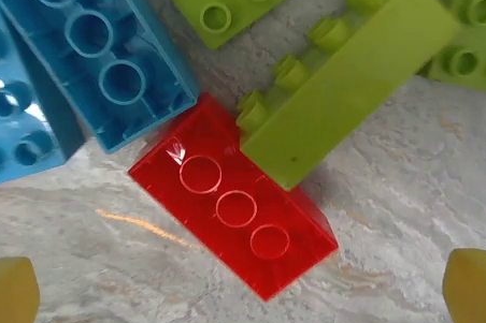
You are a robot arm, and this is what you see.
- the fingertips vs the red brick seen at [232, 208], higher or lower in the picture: lower
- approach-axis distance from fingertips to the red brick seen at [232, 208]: 3.6 cm
